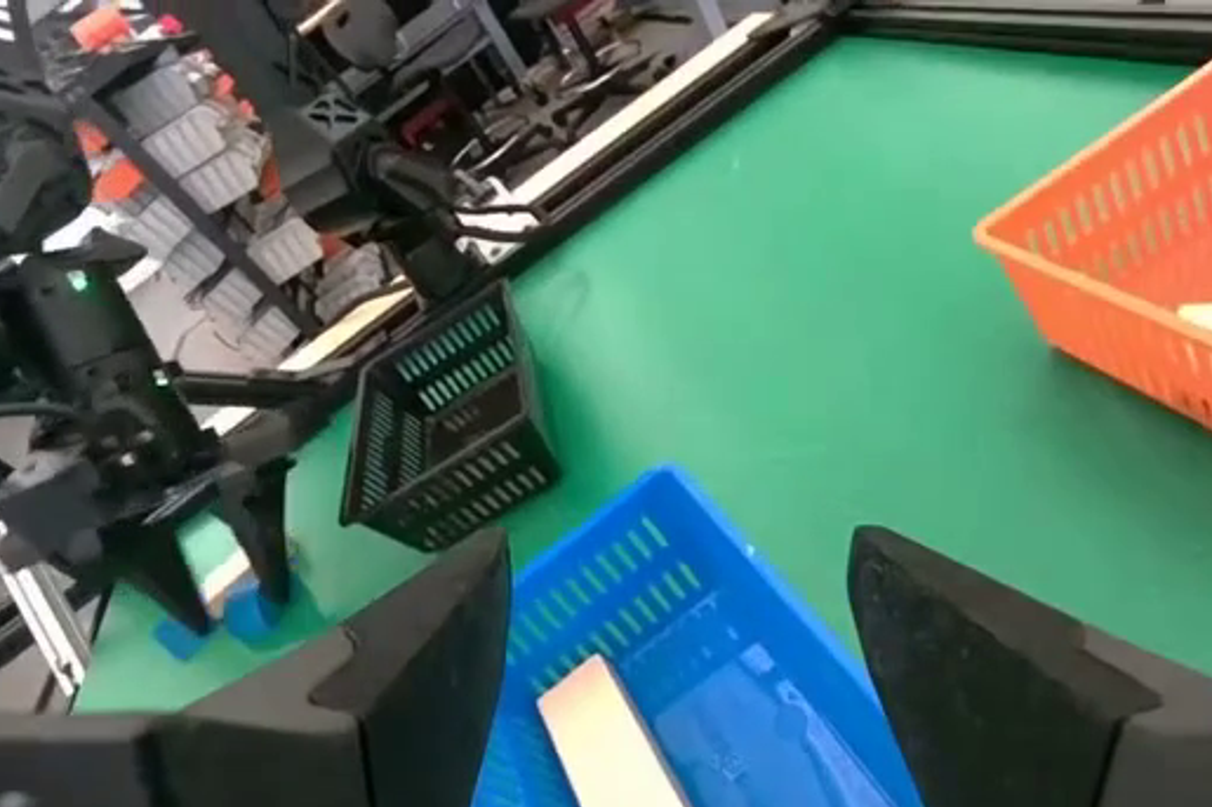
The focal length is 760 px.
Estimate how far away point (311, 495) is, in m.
0.504
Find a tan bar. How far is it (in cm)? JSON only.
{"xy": [606, 730], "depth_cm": 24.5}
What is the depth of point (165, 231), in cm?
222.1
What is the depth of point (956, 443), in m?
0.273
